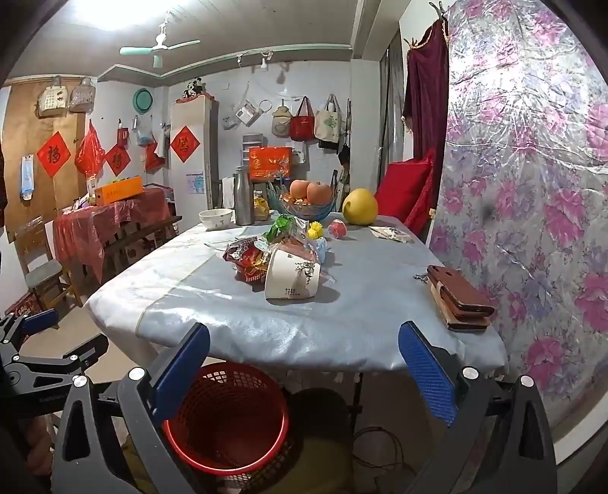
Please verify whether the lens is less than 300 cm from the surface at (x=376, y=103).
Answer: Yep
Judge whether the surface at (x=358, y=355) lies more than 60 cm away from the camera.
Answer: Nope
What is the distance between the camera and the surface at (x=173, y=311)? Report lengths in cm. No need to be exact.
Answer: 35
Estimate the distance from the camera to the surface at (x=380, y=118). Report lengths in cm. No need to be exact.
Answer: 210
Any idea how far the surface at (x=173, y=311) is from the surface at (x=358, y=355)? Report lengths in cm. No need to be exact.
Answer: 31
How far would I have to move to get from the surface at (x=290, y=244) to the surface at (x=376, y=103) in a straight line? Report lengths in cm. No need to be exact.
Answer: 240
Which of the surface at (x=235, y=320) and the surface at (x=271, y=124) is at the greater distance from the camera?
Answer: surface at (x=271, y=124)
